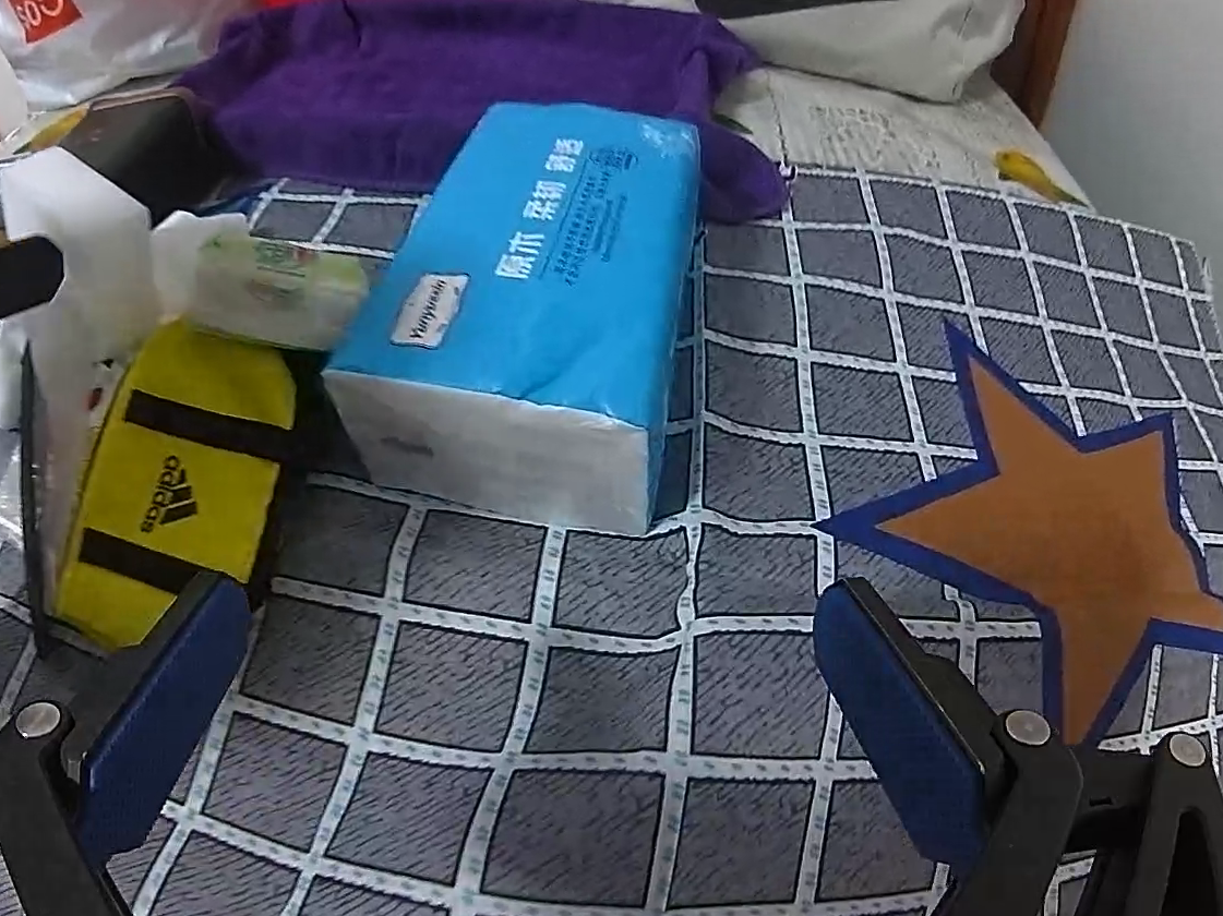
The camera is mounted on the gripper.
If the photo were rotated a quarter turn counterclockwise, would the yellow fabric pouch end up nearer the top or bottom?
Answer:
Bottom.
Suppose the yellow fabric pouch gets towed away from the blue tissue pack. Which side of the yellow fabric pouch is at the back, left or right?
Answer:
Right.
